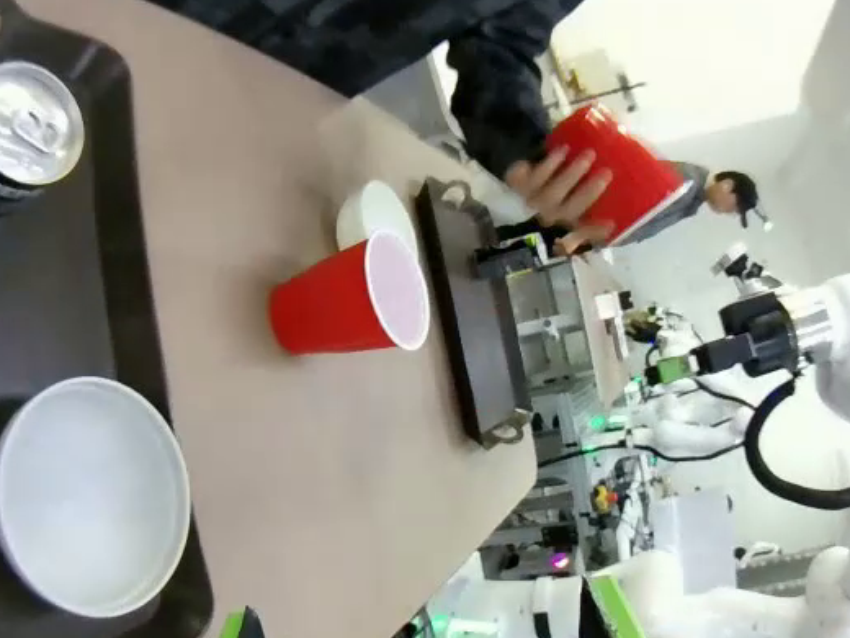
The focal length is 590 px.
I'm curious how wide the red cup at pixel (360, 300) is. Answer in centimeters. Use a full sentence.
The red cup at pixel (360, 300) has a width of 7.8 cm.
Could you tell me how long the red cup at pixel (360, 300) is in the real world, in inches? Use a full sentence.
The estimate for the length of the red cup at pixel (360, 300) is 5.1 in.
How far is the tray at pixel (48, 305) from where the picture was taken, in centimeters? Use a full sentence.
The tray at pixel (48, 305) appears at a camera distance of 30.2 cm.
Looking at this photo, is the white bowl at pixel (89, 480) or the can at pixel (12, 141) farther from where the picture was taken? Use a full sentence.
When the white bowl at pixel (89, 480) and the can at pixel (12, 141) are compared by camera distance, the farther is the white bowl.
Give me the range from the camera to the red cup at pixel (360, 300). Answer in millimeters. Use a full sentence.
Along the camera's viewing axis, the red cup at pixel (360, 300) is 420 mm out.
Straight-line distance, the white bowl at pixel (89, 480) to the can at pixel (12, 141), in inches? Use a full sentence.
A straight line from the white bowl at pixel (89, 480) to the can at pixel (12, 141) would be 7.4 in long.
